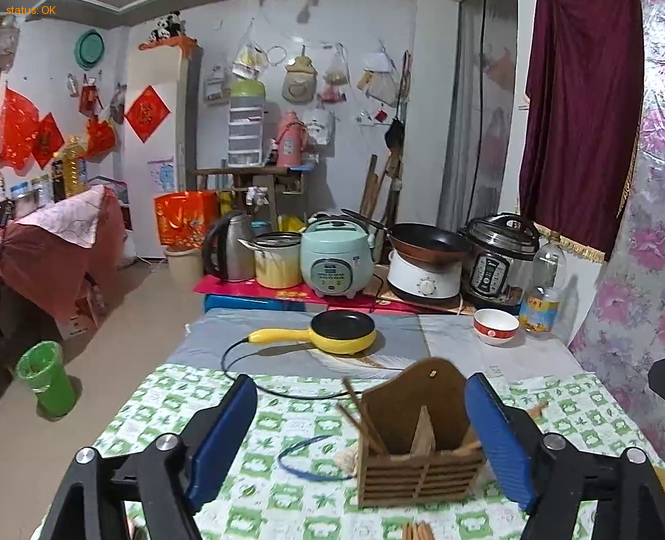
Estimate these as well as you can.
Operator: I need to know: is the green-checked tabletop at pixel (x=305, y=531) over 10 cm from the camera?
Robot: Yep
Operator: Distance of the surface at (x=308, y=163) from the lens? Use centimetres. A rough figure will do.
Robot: 210 cm
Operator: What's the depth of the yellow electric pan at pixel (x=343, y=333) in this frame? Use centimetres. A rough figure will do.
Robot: 68 cm
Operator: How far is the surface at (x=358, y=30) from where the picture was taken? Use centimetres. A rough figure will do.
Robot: 187 cm
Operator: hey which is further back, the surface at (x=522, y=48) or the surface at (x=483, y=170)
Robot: The surface at (x=483, y=170)
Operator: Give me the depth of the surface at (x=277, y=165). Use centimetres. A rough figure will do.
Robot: 200 cm
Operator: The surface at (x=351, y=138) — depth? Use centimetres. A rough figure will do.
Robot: 224 cm
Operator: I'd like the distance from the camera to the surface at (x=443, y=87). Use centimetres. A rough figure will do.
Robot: 186 cm
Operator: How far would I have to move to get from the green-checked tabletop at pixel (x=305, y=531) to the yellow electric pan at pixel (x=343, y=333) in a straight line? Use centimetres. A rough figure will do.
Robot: 44 cm
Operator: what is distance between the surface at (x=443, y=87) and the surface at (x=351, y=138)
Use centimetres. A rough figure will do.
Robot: 79 cm
